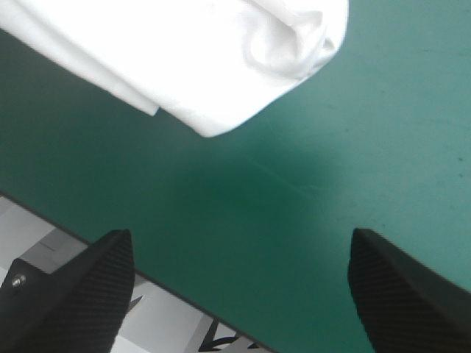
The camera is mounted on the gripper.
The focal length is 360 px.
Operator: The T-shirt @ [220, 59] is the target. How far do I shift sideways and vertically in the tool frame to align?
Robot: 0.8 cm left / 5.6 cm up
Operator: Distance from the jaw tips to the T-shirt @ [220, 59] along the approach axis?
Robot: roughly 7.6 cm
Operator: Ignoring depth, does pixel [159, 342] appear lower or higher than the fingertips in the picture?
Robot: lower
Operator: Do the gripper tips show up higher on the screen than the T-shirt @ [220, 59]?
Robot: no
